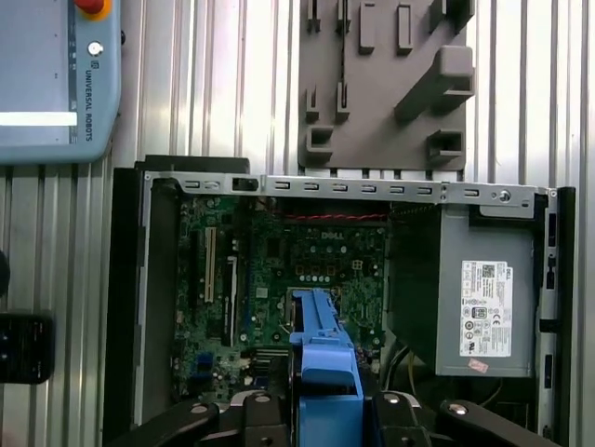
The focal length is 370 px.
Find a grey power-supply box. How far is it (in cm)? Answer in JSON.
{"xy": [488, 298], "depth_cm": 29.8}
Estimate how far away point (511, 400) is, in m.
0.305
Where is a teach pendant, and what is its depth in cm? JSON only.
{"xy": [56, 75], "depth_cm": 41.6}
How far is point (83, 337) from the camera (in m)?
0.447
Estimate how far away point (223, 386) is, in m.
0.429
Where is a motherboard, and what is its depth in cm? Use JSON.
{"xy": [297, 270], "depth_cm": 43.0}
